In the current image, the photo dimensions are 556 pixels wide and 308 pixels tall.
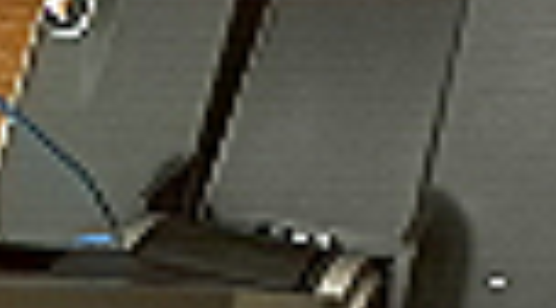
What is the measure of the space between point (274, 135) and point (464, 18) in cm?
17.2

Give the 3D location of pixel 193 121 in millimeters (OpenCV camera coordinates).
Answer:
(-70, -27, 549)

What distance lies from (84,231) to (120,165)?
6.6 centimetres

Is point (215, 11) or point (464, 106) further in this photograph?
point (215, 11)

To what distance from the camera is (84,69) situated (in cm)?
62.3

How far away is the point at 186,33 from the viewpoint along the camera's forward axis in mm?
583

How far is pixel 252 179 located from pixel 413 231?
0.16m

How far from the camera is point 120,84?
0.60 metres

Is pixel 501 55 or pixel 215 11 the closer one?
pixel 501 55

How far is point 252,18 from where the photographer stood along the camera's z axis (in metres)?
0.59

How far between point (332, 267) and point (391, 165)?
0.480 feet

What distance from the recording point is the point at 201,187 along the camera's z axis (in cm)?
54.7

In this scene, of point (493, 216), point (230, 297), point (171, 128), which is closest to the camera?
point (230, 297)

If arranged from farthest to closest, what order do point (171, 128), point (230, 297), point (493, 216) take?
point (171, 128) > point (493, 216) > point (230, 297)

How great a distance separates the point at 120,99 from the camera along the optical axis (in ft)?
1.95

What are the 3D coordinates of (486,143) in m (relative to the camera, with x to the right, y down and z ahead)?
(0.137, -0.007, 0.442)

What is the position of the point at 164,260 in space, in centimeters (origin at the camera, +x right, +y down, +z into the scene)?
(-7.1, 6.6, 40.6)

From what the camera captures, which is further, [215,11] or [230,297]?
[215,11]

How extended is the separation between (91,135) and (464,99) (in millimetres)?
325

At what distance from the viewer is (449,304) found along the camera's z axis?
416 millimetres

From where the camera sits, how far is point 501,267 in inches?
16.30

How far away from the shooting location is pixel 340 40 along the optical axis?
563 millimetres

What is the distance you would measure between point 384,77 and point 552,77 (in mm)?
132
